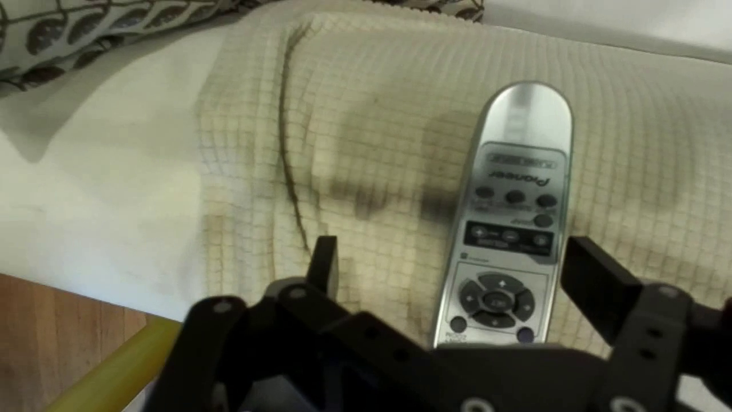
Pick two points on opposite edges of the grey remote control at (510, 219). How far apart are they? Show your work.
True size ~ 4.3 cm
Opposite edges: (457, 209), (565, 230)
Apparent size = sqrt((565 - 457)**2 + (230 - 209)**2) = 110 px
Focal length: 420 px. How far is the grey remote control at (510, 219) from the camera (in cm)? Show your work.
Depth = focal length * true size / apparent size = 420 * 4.3 / 110 = 16.4 cm
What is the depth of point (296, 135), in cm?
19.8
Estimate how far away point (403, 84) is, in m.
0.213
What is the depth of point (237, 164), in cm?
19.0
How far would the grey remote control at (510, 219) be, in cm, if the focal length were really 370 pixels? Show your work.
Depth = focal length * true size / apparent size = 370 * 4.3 / 110 = 14.5 cm
